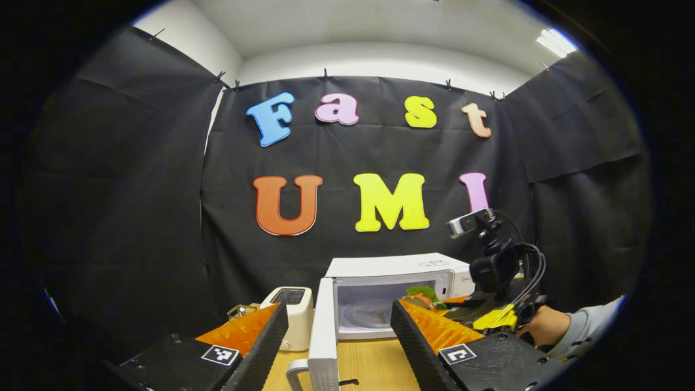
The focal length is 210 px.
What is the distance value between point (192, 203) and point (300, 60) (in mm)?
1225

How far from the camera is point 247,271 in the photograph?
2.609ft

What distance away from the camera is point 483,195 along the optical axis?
902 mm

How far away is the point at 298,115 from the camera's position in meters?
1.000

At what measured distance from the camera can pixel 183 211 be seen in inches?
26.89

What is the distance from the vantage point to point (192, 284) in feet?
2.077

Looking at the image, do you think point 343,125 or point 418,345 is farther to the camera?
point 343,125

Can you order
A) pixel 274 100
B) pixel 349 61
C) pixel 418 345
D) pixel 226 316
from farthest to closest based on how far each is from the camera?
pixel 349 61
pixel 274 100
pixel 226 316
pixel 418 345

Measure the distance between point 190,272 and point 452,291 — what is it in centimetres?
96.6

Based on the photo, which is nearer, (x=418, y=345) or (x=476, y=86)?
(x=418, y=345)

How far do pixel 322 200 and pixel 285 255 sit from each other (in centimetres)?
31.9

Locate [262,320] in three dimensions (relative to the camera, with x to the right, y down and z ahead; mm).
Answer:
(-54, 88, 102)

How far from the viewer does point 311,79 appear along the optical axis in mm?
1067

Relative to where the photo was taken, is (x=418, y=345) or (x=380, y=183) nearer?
(x=418, y=345)

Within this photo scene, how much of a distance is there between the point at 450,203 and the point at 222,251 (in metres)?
1.094

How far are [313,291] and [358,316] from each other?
0.318 metres

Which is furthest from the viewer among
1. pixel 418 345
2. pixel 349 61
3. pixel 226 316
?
pixel 349 61

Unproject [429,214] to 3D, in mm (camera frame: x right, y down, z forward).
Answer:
(378, 91, 906)

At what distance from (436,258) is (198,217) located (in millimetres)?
978

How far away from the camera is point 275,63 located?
3.651 ft

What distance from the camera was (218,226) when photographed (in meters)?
0.810

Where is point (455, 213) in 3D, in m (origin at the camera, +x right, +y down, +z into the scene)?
(0.512, 0.086, 0.892)

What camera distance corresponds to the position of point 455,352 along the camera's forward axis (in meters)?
0.054
